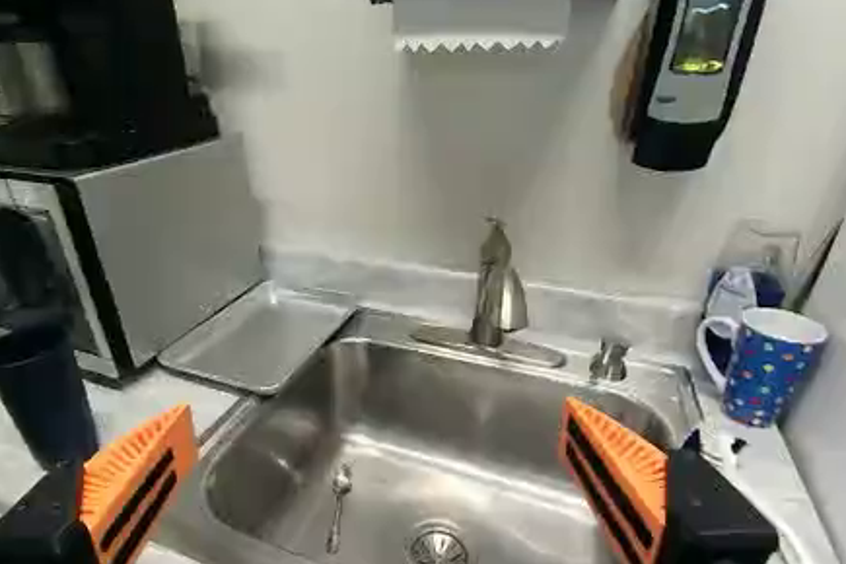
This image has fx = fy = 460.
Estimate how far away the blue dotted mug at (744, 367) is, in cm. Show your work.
Actual span ≈ 15.0 cm
Edges: (723, 411), (775, 307)
Span in pixels = sqrt((775 - 723)^2 + (411 - 307)^2) = 116 px
Depth = focal length * actual span / span in pixels = 460 * 15.0 / 116 = 59.5 cm
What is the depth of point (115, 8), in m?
0.598
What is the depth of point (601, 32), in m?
0.611
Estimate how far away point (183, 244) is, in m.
0.753
